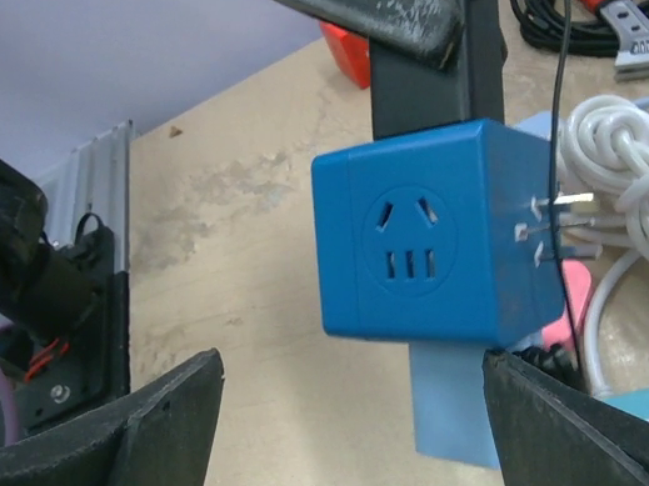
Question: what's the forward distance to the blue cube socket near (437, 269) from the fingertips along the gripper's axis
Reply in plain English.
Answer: The blue cube socket near (437, 269) lies ahead of the gripper tips, along the gripper axis, by 13 mm.

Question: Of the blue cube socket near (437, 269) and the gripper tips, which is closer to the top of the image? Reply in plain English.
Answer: The blue cube socket near (437, 269) is nearer the top of the image than the gripper tips.

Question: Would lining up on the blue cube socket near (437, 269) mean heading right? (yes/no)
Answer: yes

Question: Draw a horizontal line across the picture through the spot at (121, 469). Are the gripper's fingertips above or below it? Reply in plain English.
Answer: The gripper's fingertips appear above the spot at (121, 469) in the picture.

